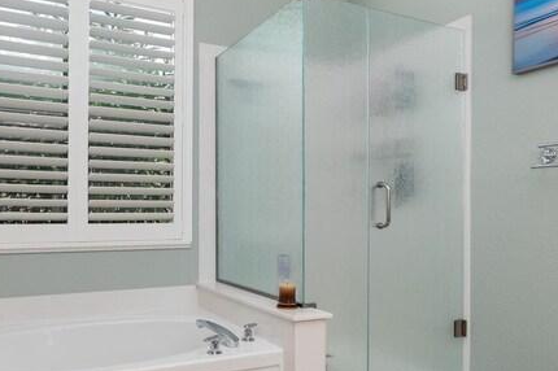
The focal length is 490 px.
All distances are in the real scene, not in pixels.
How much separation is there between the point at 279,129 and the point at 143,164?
87 cm

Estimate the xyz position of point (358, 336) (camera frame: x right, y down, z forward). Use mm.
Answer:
(385, 737, 2390)

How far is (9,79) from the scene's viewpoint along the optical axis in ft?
8.04

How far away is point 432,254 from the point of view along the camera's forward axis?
269 cm

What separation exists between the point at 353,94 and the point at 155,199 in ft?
4.18

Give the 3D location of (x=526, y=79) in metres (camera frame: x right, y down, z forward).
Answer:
(1.18, -0.50, 2.52)

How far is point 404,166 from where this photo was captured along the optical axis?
8.49 feet

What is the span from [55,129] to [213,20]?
1199mm

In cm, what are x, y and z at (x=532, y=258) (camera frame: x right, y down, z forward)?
(121, 35, 244)

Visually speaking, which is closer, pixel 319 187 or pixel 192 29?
pixel 319 187

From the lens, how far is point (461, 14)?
289cm

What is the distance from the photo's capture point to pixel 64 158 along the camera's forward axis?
8.37 ft

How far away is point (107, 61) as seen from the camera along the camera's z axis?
8.86 feet

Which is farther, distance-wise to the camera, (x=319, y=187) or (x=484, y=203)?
(x=484, y=203)

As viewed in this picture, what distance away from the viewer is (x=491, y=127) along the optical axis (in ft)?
8.79

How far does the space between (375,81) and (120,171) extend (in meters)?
1.46

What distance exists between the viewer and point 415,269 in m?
2.62

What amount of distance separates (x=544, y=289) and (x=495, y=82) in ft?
3.51

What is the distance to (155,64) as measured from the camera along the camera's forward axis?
286 cm

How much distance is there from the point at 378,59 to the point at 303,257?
3.50 ft
